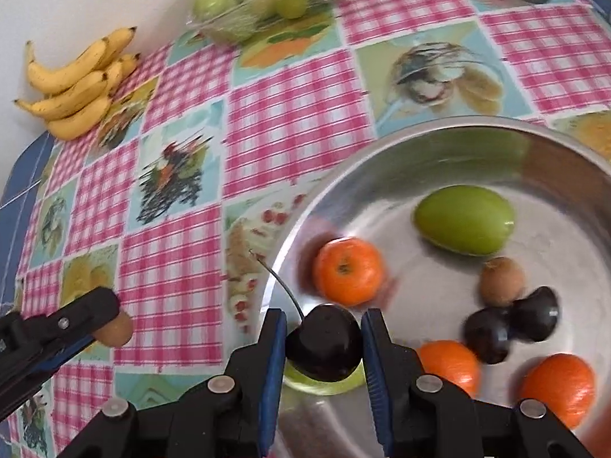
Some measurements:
<question>The dark cherry at (325, 345) — how wide is it in reality, in inches? A rough figure will do. Return JSON.</question>
<answer>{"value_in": 1}</answer>
<question>Please determine how far apart the metal bowl at (587, 237) and the dark cherry at (325, 345) are. (Unit: inches) A rough figure will do. Return JSON.</question>
<answer>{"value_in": 6}</answer>
<question>Between the metal bowl and the dark cherry at (325, 345), which is at greater depth? Return JSON.</question>
<answer>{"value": "metal bowl"}</answer>
